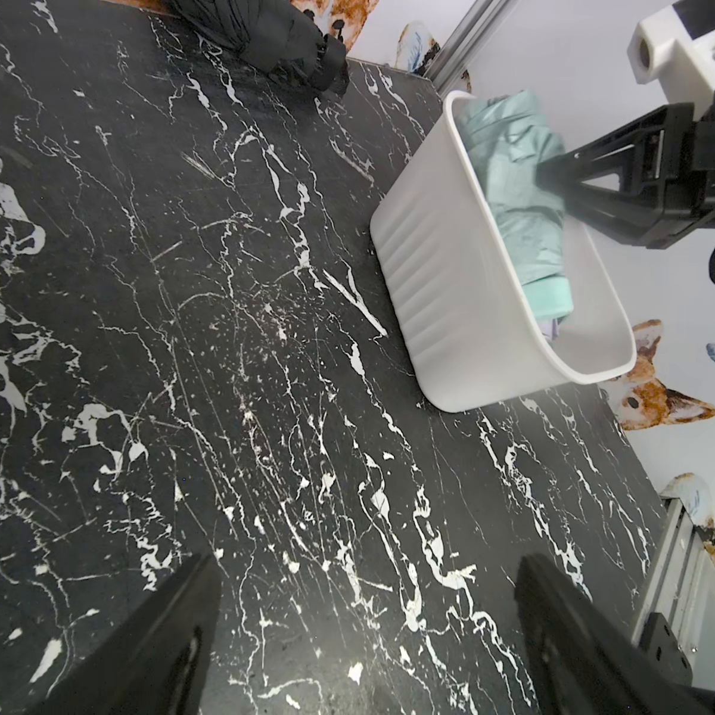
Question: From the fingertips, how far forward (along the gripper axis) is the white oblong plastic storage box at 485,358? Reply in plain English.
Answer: Measured along the approach axis, the fingertips are short of the white oblong plastic storage box by 19.9cm.

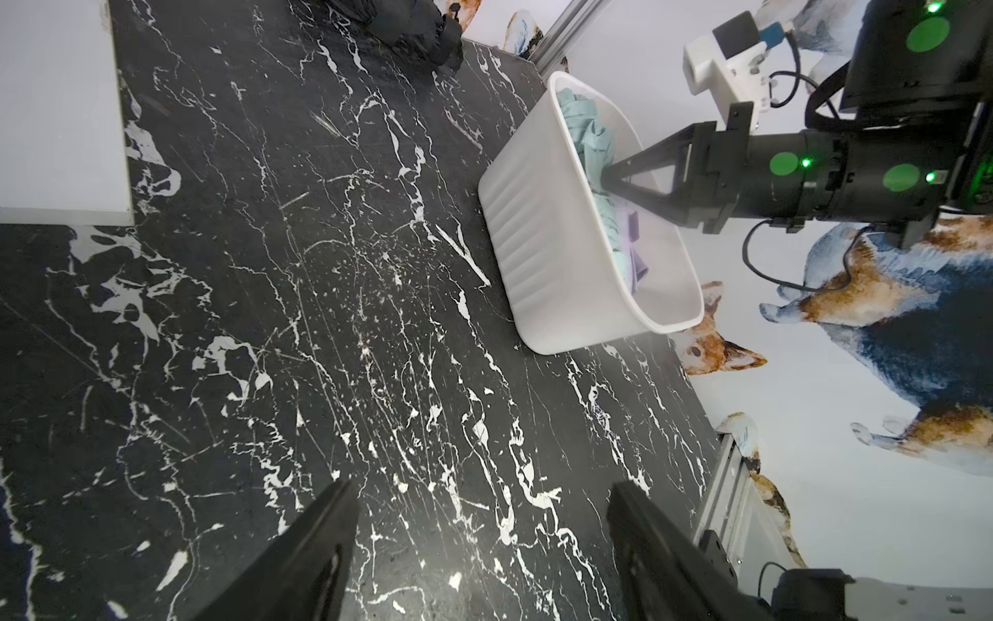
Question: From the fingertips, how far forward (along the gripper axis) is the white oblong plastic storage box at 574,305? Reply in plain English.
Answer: Measured along the approach axis, the fingertips are short of the white oblong plastic storage box by 20.0cm.

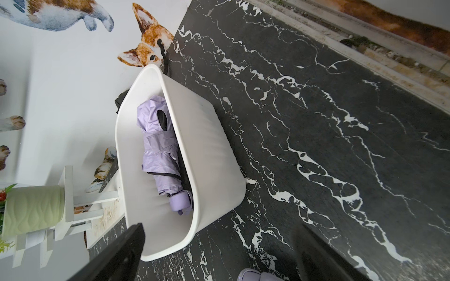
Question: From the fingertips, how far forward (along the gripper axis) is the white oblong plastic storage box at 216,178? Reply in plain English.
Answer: Measured along the approach axis, the fingertips are short of the white oblong plastic storage box by 9.9cm.

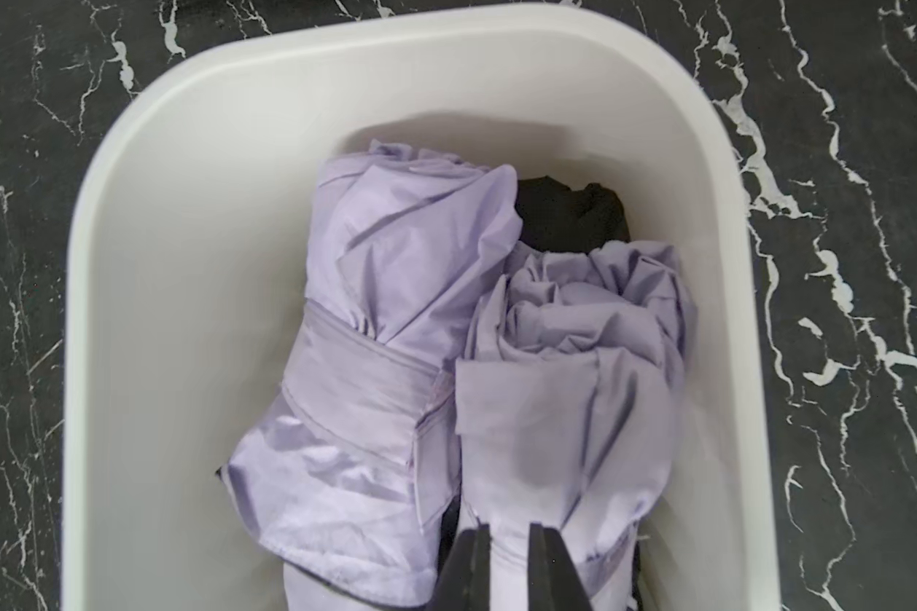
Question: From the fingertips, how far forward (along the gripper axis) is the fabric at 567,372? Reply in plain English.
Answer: Measured along the approach axis, the fingertips are short of the fabric at 567,372 by 3.3cm.

